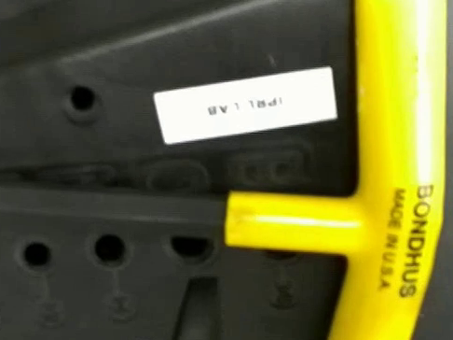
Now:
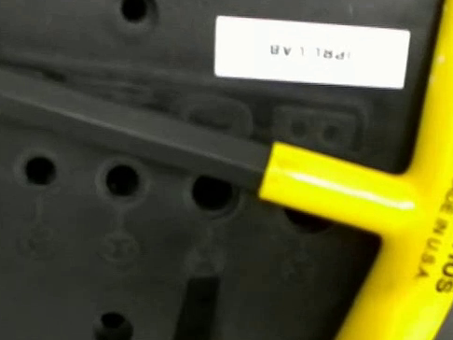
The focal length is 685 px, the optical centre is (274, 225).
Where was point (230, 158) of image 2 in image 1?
[190, 218]
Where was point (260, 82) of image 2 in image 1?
[207, 141]
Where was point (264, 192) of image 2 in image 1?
[229, 240]
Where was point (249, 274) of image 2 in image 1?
[240, 301]
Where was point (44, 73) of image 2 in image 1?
[17, 174]
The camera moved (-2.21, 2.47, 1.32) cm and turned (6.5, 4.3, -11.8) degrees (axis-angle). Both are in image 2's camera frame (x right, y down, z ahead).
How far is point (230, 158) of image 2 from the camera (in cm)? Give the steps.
In image 1: (190, 218)
Lens distortion: small
Without the rotation = (190, 218) rotated by (-6.5, -4.3, 11.8) degrees = (132, 273)
Disparity in y = 273 - 158 = 115 px
Pixels from centre = 273 - 225 = 48 px
Depth = (focal length * move down - pixels from centre * move ahead) / disparity = (685 * 2.47 - 48 * 1.32) / 115 = (1691.95 - 63.36) / 115 = 1628.59 / 115 = 14.2 cm
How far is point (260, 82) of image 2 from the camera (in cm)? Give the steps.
In image 1: (207, 141)
Lens distortion: small
Without the rotation = (207, 141) rotated by (-6.5, -4.3, 11.8) degrees = (166, 201)
Disparity in y = 201 - 82 = 119 px
Pixels from centre = 201 - 225 = -24 px
Depth = (focal length * move down - pixels from centre * move ahead) / disparity = (685 * 2.47 - (-24) * 1.32) / 119 = (1691.95 - (-31.68)) / 119 = 1723.63 / 119 = 14.5 cm
